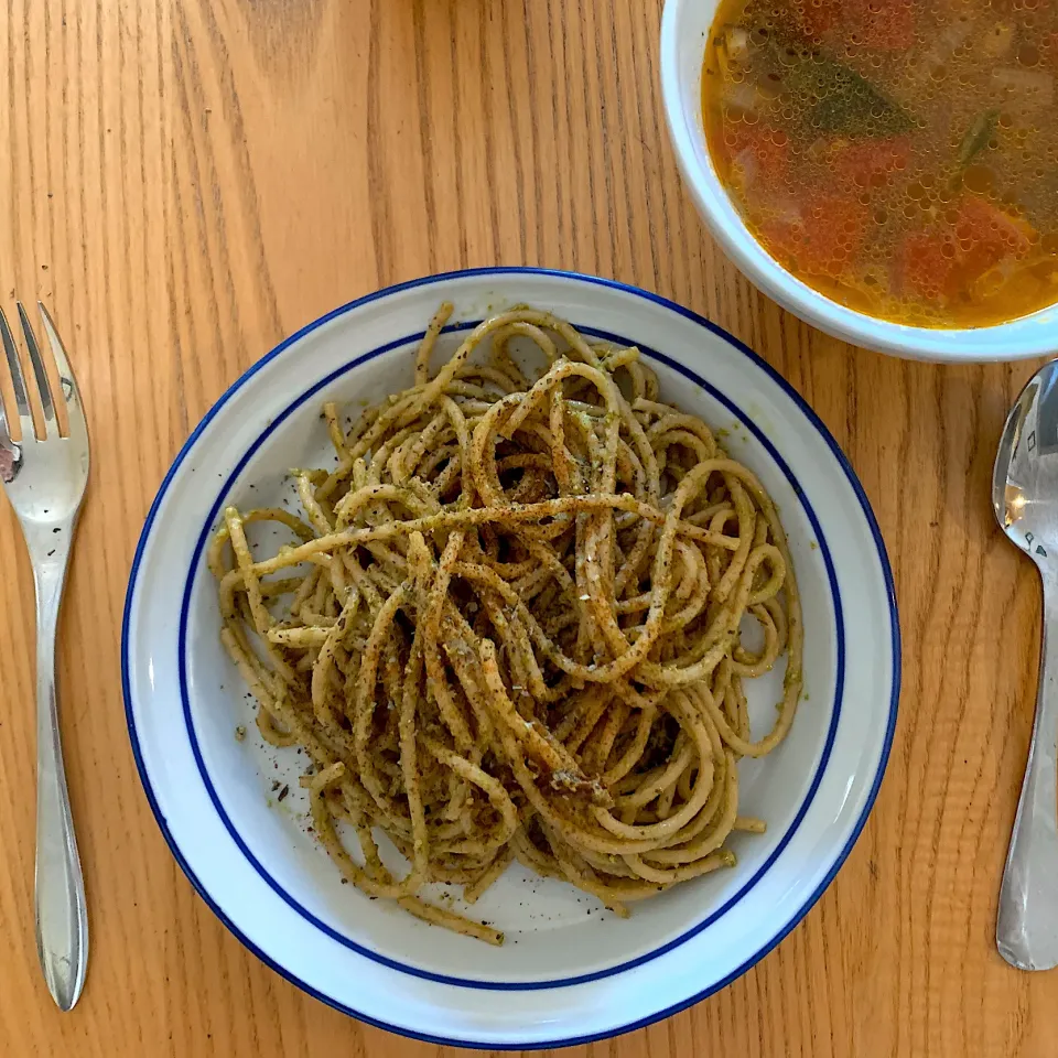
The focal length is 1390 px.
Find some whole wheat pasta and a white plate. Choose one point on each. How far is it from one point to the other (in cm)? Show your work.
Whole wheat pasta: pixel (517, 626), depth ≈ 37.9 cm
White plate: pixel (536, 914), depth ≈ 39.4 cm
Offset across the image ≈ 8.3 cm
Depth offset = 39.4 - 37.9 = 1.5 cm
Total distance = sqrt(offset across the image^2 + depth offset^2) = sqrt(8.3^2 + 1.5^2) = 8.4 cm
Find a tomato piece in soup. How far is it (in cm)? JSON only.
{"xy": [819, 235], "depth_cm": 34.9}
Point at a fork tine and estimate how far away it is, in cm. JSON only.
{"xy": [39, 369], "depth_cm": 40.5}
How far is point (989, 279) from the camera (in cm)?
34.9
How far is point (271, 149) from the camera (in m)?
0.41
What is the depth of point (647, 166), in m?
0.41
